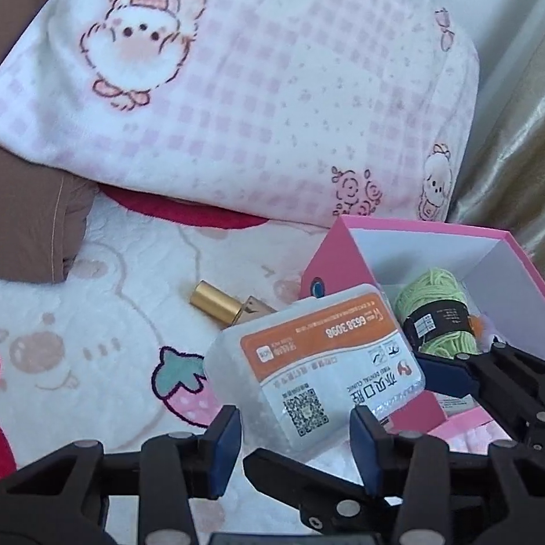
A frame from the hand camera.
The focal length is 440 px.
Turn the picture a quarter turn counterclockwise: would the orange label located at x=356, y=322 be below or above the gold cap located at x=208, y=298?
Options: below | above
above
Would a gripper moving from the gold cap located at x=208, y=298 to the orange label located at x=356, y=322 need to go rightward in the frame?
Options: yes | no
yes
